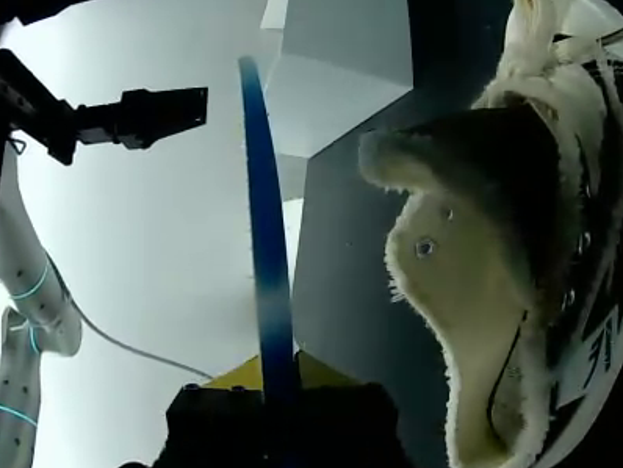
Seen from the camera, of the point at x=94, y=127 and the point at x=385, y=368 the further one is the point at x=385, y=368.
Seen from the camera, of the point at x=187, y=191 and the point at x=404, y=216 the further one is the point at x=187, y=191.
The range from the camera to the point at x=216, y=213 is 1.46 metres.
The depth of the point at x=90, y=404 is 1.20 metres.
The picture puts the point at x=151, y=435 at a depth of 1.32 metres.
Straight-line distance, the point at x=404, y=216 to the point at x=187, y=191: 1.41 metres.
